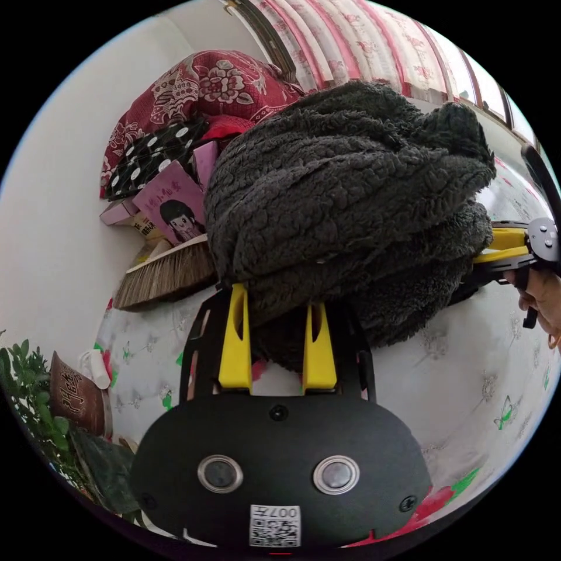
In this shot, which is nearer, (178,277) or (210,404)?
(210,404)

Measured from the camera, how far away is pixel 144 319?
28.4 centimetres

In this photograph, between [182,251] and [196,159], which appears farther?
[182,251]

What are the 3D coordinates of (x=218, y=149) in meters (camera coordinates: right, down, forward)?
(-0.118, -0.246, 0.223)

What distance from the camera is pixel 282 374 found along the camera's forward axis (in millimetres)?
159

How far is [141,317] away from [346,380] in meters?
0.430

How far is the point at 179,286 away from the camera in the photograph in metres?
0.231

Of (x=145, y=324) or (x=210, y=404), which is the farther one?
(x=145, y=324)

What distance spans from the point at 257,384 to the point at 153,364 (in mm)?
212

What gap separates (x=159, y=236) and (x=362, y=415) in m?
0.577

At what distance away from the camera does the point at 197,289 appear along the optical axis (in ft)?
0.836

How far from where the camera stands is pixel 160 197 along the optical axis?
23.2 cm

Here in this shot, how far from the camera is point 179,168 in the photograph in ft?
0.620

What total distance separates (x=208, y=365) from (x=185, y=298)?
0.807 ft

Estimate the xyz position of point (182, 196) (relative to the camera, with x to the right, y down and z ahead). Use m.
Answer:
(-0.182, -0.159, 0.236)

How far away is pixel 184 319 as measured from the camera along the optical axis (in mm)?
241

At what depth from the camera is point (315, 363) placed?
0.068 m

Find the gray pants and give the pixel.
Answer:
[350,193]
